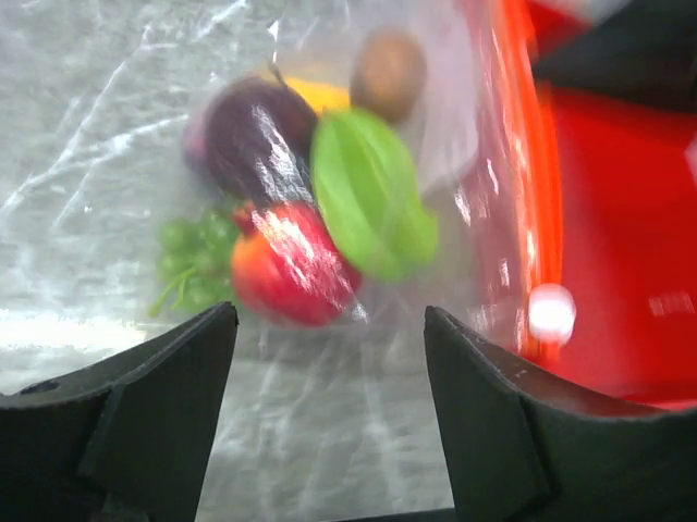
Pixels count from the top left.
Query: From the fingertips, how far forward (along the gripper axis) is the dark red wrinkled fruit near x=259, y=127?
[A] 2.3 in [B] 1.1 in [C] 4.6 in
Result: [C] 4.6 in
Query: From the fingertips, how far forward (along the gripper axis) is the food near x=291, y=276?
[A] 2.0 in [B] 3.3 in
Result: [A] 2.0 in
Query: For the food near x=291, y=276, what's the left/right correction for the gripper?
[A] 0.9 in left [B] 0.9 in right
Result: [A] 0.9 in left
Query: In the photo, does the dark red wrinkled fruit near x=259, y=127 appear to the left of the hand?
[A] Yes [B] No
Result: [A] Yes
